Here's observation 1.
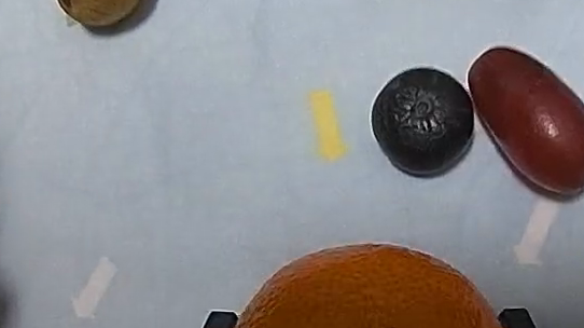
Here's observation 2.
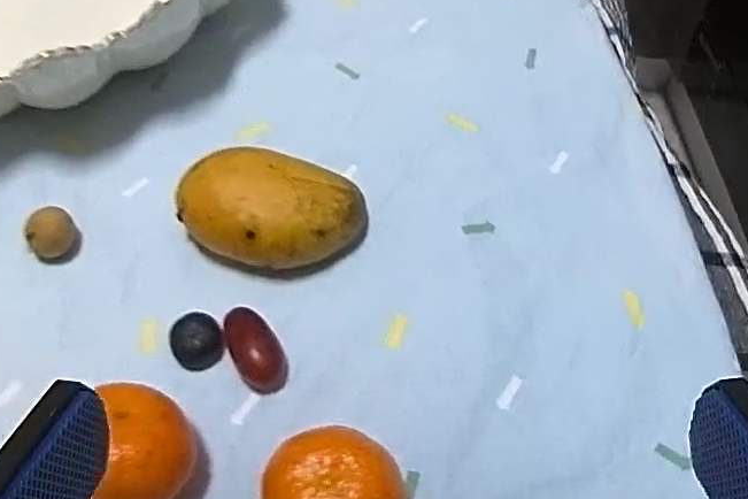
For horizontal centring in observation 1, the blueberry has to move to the left.
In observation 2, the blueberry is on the left.
